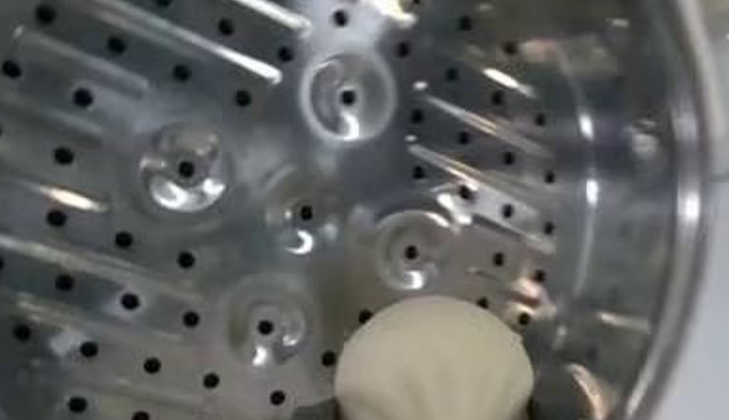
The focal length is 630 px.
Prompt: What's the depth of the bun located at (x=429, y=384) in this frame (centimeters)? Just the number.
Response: 21.9

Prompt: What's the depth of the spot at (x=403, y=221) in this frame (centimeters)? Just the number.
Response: 27.9

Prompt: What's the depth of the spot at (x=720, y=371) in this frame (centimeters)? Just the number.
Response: 52.0

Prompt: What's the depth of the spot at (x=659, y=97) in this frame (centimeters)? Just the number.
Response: 25.1

